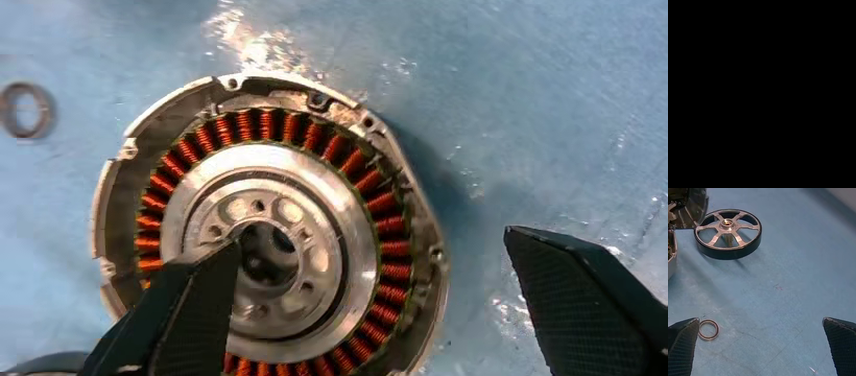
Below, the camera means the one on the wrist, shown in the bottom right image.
<question>Planning a pinch grasp: is the spoked rotor near (728, 232) narrower than the 170 millimetres finger gap? Answer yes or no.</question>
<answer>Yes.</answer>
<question>Which one is closer up, the lid near (684, 206) or the spoked rotor near (728, 232)?</question>
<answer>The lid.</answer>
